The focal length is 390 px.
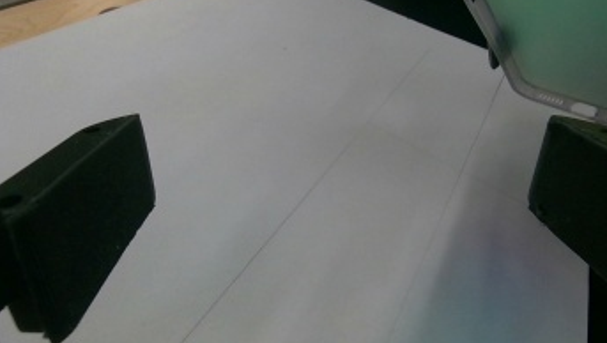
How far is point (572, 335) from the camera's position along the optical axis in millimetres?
239

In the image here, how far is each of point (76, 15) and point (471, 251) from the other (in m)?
0.472

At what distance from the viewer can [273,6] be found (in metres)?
0.475

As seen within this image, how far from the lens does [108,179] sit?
7.5 centimetres

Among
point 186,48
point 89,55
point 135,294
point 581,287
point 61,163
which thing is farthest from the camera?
point 186,48

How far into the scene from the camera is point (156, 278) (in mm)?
225

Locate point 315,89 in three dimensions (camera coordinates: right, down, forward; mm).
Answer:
(12, -80, 372)

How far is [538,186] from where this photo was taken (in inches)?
3.44

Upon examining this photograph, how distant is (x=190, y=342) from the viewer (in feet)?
0.671

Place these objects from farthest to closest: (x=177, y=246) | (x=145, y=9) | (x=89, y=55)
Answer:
(x=145, y=9) → (x=89, y=55) → (x=177, y=246)

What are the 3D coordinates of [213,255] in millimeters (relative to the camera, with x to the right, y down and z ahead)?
(-55, 51, 239)

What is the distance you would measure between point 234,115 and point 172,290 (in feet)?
0.518

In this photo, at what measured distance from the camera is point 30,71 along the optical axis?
32.8cm

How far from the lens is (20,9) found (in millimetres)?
424

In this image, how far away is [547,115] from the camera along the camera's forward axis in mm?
403

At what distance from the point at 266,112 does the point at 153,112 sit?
93mm

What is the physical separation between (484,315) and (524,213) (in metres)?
0.109

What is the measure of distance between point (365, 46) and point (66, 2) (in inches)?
13.91

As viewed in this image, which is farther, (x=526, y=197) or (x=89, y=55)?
(x=89, y=55)

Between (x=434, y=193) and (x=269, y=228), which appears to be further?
(x=434, y=193)

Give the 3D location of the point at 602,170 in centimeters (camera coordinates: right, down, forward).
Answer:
(5.7, 0.0, 7.0)

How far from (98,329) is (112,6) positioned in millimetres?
399

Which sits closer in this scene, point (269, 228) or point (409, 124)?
point (269, 228)
